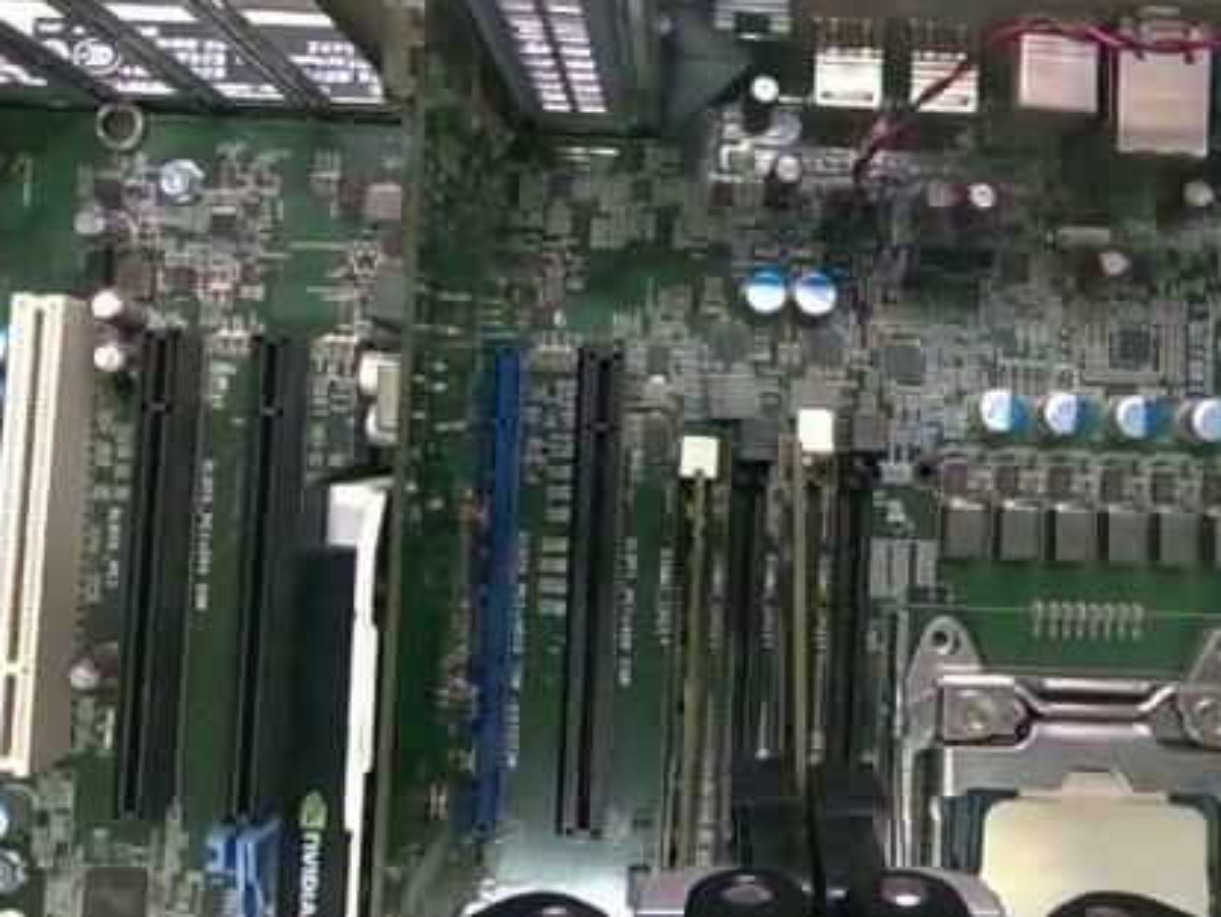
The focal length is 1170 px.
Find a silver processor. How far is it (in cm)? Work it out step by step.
Location: (1086, 844)
Edges: (981, 862), (1210, 838)
Span in the image = sqrt((1210 - 981)^2 + (862 - 838)^2) = 230 px
Real span: about 4.4 cm
Distance = focal length * real span / span in the image = 1170 * 4.4 / 230 = 22.4 cm
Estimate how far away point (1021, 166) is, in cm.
23.3
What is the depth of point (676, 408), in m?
0.23
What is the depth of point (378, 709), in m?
0.16
